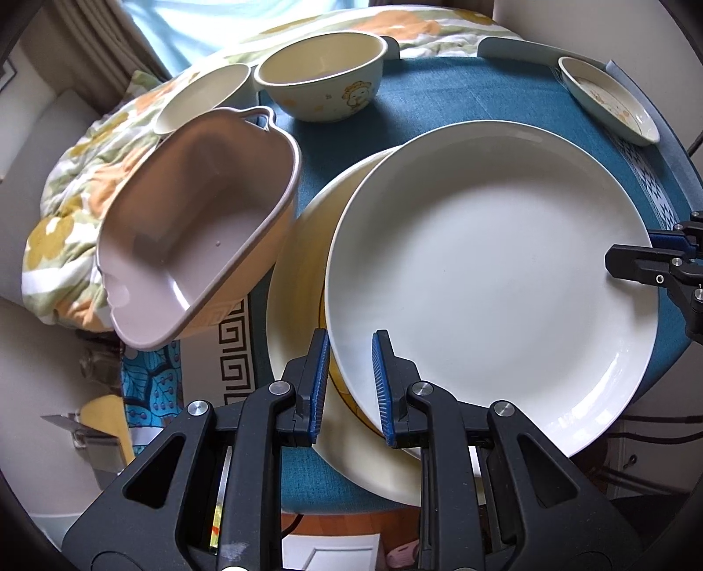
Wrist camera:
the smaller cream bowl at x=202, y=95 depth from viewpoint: 21.8 cm
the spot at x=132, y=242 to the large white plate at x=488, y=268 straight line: 24.7 cm
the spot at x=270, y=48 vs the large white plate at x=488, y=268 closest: The large white plate at x=488, y=268
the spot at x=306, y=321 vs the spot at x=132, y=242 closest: The spot at x=306, y=321
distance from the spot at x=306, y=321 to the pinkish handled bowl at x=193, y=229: 13.8 cm
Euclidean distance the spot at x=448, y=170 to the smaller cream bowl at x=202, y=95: 26.9 cm
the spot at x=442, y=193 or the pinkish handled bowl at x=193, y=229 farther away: The pinkish handled bowl at x=193, y=229
